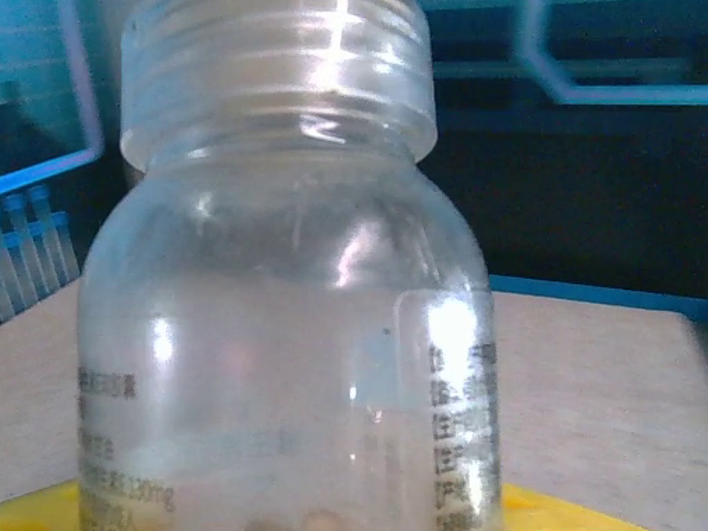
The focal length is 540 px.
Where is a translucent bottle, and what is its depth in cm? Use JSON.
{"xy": [290, 443], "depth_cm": 4.9}
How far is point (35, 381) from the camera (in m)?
0.517
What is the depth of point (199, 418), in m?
0.050
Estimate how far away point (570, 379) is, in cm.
47.3
